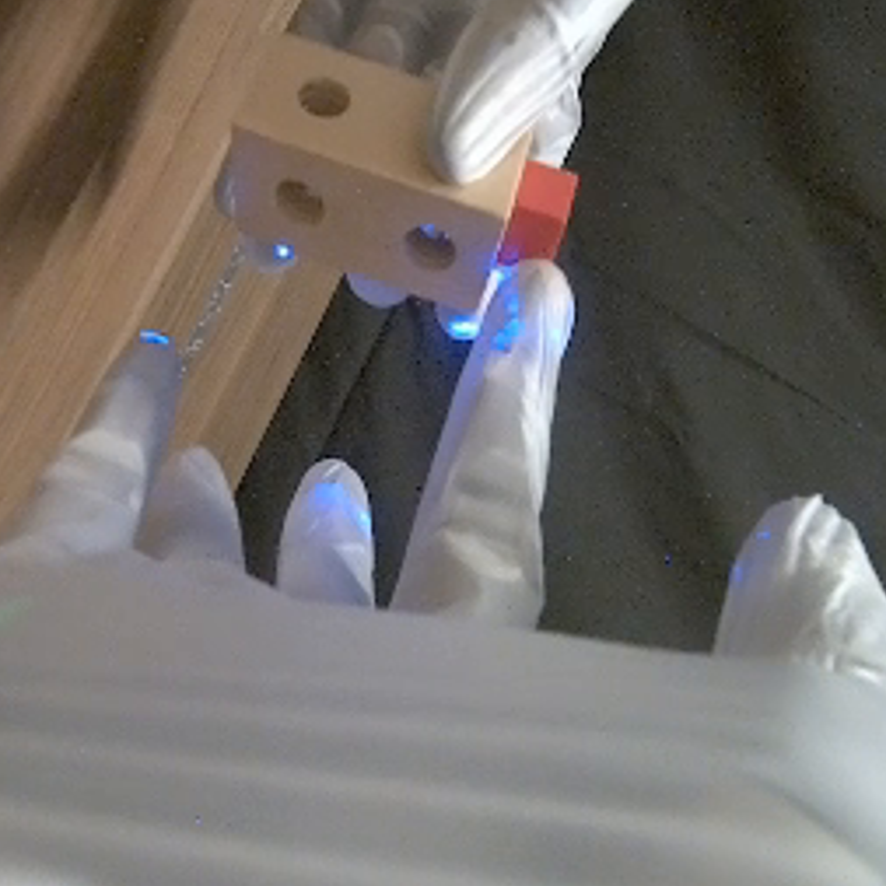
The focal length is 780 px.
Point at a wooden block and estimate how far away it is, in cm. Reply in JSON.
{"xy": [337, 190], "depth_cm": 17.5}
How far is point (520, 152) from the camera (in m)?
0.173
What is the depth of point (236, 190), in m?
0.186
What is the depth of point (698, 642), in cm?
67.6
